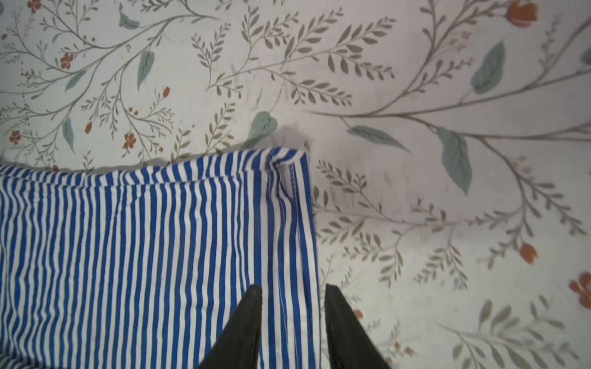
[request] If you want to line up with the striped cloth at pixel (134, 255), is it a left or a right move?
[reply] left
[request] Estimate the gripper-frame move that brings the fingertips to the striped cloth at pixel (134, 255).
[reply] left by 0.131 m, then down by 0.043 m, then forward by 0.066 m
